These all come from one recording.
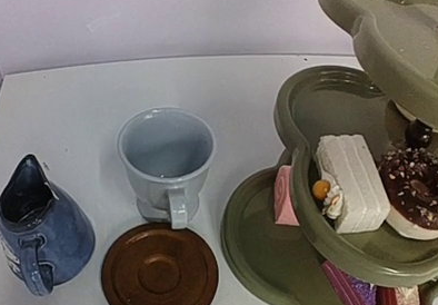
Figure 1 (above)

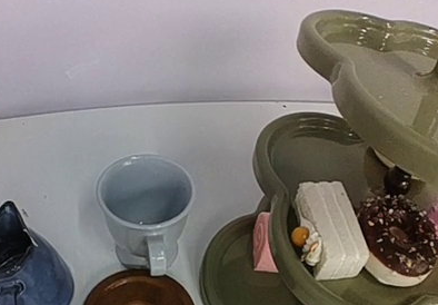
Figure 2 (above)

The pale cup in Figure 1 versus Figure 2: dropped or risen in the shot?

Risen

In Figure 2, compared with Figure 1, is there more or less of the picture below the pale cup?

Less

